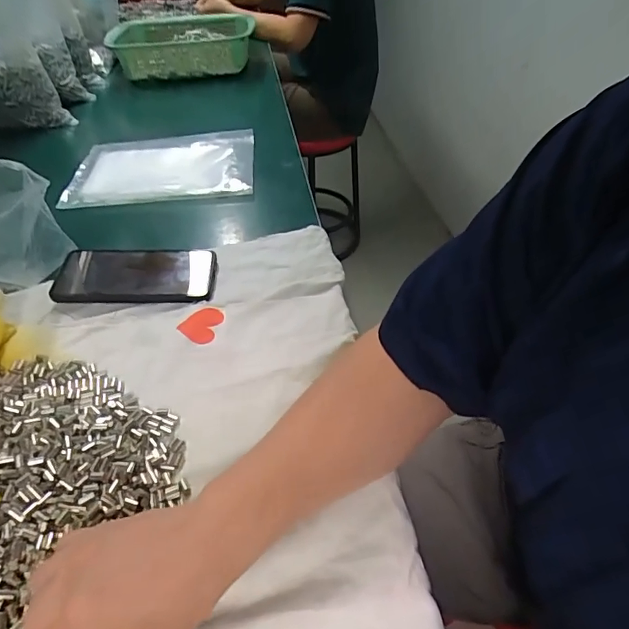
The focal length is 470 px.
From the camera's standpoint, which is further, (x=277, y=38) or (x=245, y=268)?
(x=277, y=38)

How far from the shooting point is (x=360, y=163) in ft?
4.997

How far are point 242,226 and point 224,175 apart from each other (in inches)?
4.50

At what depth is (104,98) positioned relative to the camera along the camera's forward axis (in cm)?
96.2

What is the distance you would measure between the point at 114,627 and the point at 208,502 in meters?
0.073

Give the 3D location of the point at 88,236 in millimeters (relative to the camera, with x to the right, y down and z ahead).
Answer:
(-285, -99, 599)

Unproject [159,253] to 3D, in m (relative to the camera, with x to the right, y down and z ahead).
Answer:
(-0.173, -0.069, 0.530)

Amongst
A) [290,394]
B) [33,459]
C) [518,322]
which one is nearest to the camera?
[518,322]

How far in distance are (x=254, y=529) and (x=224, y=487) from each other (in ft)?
0.104

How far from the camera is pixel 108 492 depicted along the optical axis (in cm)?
33.5

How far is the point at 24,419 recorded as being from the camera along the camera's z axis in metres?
0.376

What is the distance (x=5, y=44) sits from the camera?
0.770 m

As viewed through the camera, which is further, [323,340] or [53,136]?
[53,136]

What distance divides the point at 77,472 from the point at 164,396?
0.287 feet

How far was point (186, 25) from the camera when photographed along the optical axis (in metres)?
1.121

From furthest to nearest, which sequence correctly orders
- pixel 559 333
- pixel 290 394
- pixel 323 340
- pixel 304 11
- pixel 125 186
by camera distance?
1. pixel 304 11
2. pixel 125 186
3. pixel 323 340
4. pixel 290 394
5. pixel 559 333

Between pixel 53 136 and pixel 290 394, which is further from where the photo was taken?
pixel 53 136

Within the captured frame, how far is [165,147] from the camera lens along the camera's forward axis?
737 millimetres

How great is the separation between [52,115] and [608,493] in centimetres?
95.9

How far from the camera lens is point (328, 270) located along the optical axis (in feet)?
1.721

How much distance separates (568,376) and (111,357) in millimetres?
374

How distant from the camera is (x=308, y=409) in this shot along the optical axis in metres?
0.327

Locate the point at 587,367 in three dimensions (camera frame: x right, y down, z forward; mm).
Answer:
(130, 25, 226)
